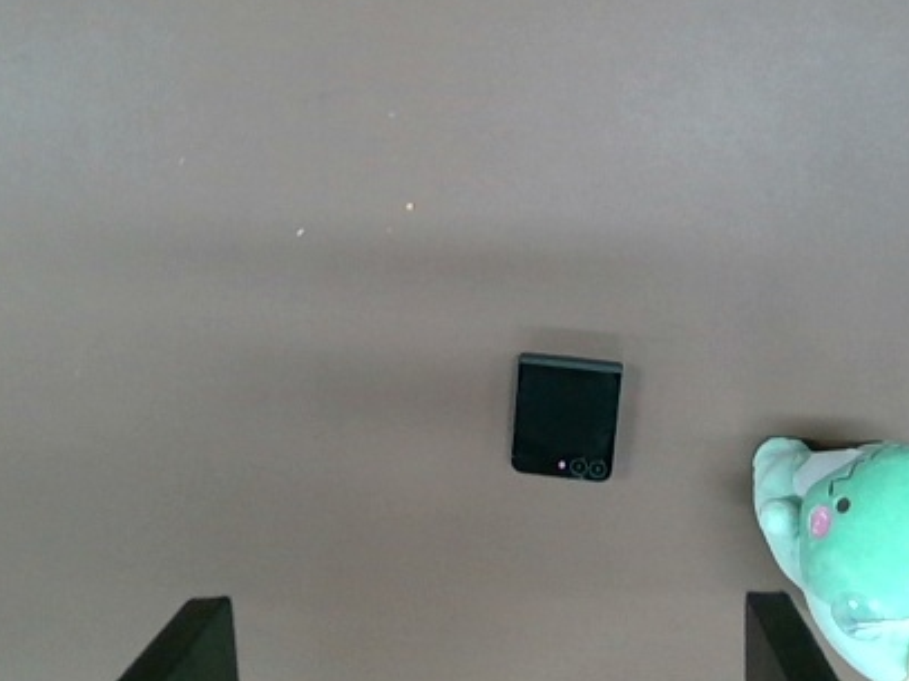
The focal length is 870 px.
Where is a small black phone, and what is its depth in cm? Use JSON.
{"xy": [566, 398], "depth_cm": 59.1}
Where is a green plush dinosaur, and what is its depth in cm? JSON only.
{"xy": [887, 539], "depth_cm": 42.3}
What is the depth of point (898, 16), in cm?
54.5
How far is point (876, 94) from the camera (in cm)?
55.4
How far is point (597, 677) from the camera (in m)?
0.631
